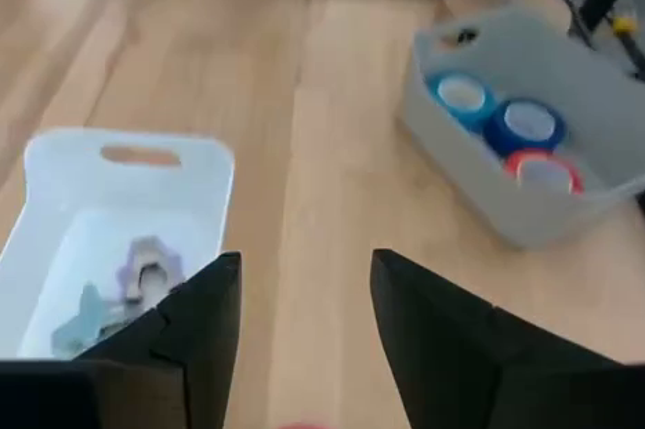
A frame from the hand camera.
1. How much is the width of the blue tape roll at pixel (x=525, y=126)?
70 millimeters
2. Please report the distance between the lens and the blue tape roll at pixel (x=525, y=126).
393 millimeters
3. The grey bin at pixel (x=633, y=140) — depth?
362 millimeters
